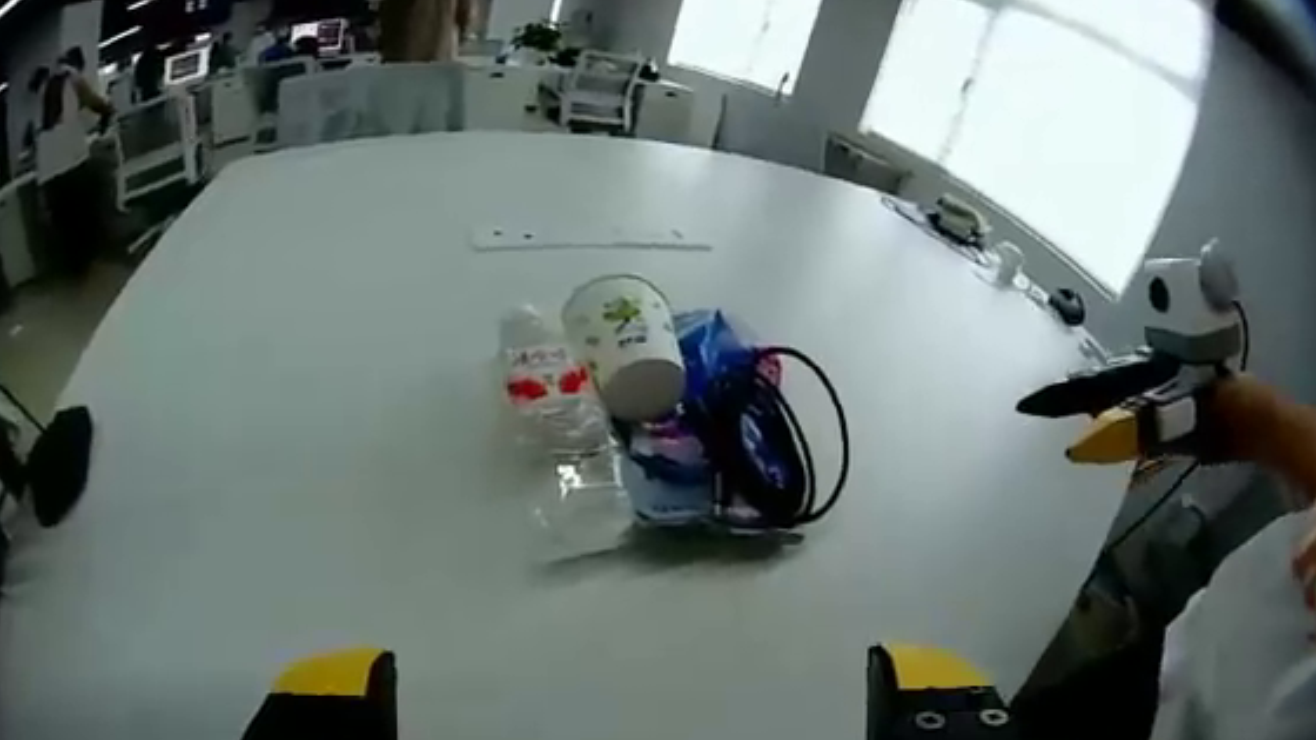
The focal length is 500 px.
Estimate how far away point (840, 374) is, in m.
0.441
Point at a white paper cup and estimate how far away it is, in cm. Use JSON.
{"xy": [628, 344], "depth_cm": 27.9}
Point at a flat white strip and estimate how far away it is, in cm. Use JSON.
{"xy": [588, 240], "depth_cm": 53.1}
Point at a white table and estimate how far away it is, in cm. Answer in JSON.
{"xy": [334, 348], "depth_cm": 32.6}
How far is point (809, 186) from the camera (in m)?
1.076
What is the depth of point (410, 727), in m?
0.172
